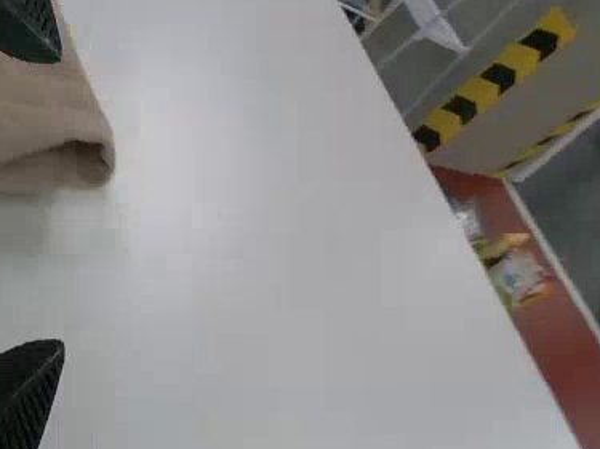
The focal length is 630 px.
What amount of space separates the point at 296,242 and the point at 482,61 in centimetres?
213.1

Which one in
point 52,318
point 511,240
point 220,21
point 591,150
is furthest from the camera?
point 591,150

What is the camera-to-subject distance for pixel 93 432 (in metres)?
0.279

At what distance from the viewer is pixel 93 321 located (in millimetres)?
309

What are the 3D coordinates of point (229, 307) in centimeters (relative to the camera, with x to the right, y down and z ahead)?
(-4.1, 4.8, 37.2)

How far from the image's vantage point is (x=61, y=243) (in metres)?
0.324

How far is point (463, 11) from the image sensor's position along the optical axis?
239.6 centimetres

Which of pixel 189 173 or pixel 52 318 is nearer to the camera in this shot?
pixel 52 318

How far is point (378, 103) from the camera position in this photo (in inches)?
26.14

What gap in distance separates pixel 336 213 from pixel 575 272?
118.97 inches

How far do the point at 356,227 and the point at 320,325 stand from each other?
11.5 centimetres

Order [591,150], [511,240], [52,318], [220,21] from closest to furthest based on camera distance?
[52,318] → [220,21] → [511,240] → [591,150]

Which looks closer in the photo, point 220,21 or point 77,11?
point 77,11

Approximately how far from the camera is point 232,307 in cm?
37.3

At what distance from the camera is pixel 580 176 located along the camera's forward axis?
431.2 cm

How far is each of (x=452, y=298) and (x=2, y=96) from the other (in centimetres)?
37.7

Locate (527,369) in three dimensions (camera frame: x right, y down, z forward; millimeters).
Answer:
(196, 125, 546)

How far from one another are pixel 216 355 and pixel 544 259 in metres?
2.944

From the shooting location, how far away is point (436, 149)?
8.511 ft

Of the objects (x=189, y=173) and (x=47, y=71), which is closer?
(x=47, y=71)

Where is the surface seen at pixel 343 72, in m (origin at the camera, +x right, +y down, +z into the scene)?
(0.045, -0.160, 0.657)

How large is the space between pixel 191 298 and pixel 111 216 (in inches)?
2.53

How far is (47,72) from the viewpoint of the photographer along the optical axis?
1.121 ft
